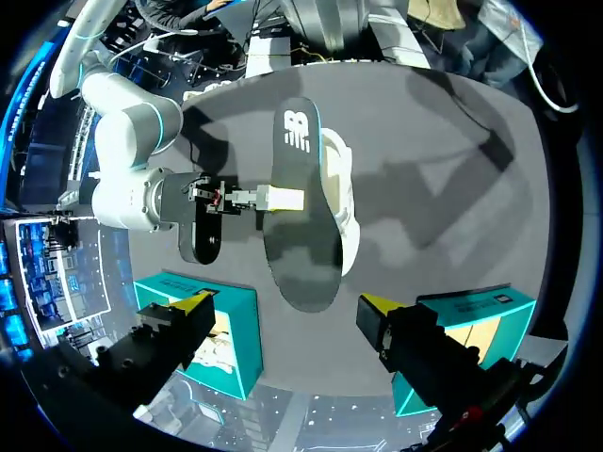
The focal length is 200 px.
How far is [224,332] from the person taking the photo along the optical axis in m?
0.501

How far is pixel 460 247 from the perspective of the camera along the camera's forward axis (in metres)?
0.357

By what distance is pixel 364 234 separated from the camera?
41.8 cm

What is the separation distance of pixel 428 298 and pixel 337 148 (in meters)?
0.404

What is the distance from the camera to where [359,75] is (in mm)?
390

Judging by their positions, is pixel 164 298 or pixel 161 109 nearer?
pixel 161 109

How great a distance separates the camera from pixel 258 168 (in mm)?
471

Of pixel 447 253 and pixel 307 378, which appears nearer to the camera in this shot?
pixel 447 253

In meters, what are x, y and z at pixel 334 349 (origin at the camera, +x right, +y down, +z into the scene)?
(0.104, 0.328, 0.445)

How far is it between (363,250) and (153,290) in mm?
545

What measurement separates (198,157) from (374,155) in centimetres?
47.8

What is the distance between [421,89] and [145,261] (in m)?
1.064

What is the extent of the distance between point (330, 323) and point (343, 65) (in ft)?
2.215

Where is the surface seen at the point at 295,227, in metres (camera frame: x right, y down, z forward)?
(0.001, 0.002, 0.220)

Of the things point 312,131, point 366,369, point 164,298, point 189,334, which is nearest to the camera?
point 189,334

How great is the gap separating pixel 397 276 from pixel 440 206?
0.192m

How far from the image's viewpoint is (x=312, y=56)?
2.121ft

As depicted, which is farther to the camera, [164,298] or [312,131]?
[164,298]

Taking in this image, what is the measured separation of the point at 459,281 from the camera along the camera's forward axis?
35.9cm

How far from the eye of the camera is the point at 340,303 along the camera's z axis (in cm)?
43.7

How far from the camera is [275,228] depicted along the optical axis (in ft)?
0.735

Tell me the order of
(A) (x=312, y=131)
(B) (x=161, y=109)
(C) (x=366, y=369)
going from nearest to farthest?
1. (A) (x=312, y=131)
2. (B) (x=161, y=109)
3. (C) (x=366, y=369)

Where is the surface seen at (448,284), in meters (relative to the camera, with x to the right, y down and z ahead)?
(0.378, 0.147, 0.368)
